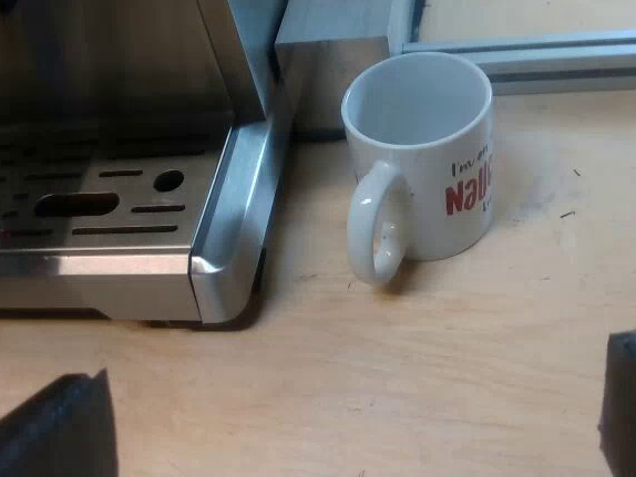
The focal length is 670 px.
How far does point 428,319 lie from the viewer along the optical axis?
38.2cm

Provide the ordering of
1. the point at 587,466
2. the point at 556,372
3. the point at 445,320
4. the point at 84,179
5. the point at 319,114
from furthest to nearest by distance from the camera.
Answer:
the point at 319,114
the point at 84,179
the point at 445,320
the point at 556,372
the point at 587,466

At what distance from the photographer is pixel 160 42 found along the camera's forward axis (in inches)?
16.30

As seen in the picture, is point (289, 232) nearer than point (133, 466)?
No

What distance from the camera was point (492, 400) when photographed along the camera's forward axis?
34.2cm

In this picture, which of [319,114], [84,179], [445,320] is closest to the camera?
[445,320]

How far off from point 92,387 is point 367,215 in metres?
0.256

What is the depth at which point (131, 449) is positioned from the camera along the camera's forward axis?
366 mm

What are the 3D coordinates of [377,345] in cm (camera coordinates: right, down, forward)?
(3.3, 6.0, 37.7)

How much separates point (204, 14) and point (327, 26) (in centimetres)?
9.1

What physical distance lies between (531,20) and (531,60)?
9.6 cm

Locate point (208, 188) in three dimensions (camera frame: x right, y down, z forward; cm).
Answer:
(-6.5, -3.0, 40.6)

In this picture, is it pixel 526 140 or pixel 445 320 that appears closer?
pixel 445 320

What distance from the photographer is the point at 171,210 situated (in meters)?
0.405

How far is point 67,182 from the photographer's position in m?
0.436

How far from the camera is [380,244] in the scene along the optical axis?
14.95 inches

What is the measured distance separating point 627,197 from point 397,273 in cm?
14.8

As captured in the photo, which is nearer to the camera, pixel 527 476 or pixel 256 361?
pixel 527 476

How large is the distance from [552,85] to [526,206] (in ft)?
0.367

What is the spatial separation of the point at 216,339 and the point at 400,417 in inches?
4.77

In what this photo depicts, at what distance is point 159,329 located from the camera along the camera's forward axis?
1.363 feet

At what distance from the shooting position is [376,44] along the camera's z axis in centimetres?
43.6

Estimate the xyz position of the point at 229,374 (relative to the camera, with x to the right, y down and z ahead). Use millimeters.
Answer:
(-50, 77, 384)
